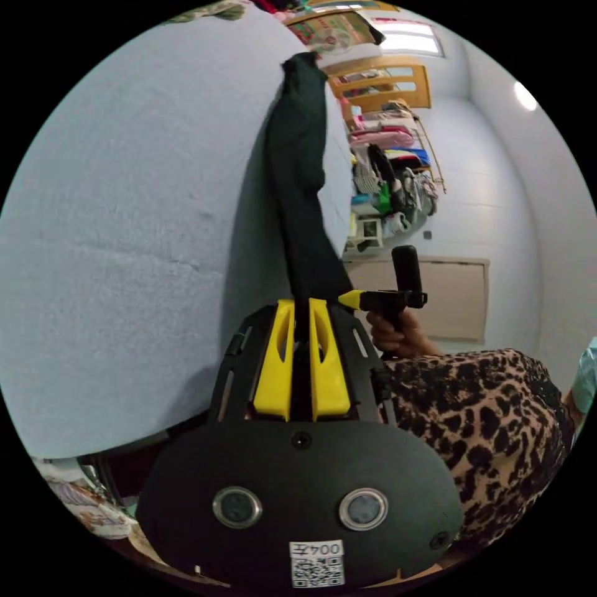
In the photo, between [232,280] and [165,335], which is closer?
[165,335]

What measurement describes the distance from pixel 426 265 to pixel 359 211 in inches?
57.14

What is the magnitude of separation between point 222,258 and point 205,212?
83 millimetres

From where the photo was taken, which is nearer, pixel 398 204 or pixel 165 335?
pixel 165 335

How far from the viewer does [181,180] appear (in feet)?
0.617

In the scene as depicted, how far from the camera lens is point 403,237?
264.9 centimetres

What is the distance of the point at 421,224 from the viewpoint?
8.032 ft

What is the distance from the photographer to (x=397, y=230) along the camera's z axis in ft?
7.732

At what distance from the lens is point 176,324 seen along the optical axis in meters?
0.220

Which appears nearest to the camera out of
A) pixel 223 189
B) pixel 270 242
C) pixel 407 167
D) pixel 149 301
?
pixel 149 301

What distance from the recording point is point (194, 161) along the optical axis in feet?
0.638

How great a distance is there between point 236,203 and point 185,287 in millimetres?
181

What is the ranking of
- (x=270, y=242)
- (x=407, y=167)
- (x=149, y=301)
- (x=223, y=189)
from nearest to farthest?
(x=149, y=301)
(x=223, y=189)
(x=270, y=242)
(x=407, y=167)

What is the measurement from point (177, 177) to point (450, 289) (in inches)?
133.33

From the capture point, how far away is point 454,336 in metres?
2.265

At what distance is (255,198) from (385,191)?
2497 millimetres

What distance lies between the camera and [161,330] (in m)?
0.199

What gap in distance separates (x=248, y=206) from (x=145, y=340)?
0.299 m

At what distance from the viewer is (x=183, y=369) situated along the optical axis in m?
0.229

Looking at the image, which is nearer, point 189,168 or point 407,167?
point 189,168

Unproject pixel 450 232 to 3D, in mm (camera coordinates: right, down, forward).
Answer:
(2525, -1222, 2199)

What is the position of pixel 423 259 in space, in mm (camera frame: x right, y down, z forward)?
(2046, -774, 2504)

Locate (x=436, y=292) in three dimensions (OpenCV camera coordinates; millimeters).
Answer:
(2236, -204, 2428)
